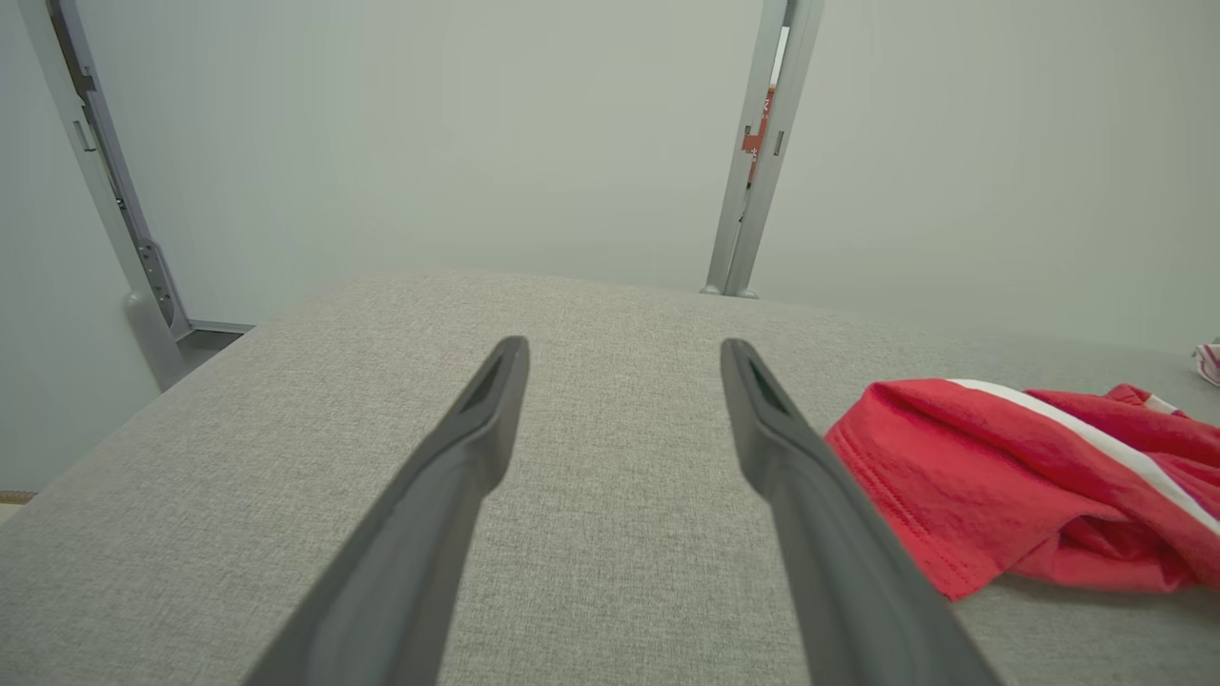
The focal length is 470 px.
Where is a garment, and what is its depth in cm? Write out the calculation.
Pixel: (1010, 476)
Edge pixels: (1022, 392), (1022, 575)
Apparent size = 575 - 392 = 183 px
Actual size ≈ 8.7 cm
Distance = focal length * actual size / apparent size = 470 * 8.7 / 183 = 22.3 cm
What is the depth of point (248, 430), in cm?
26.5
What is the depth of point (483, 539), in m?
0.21
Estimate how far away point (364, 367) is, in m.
0.32
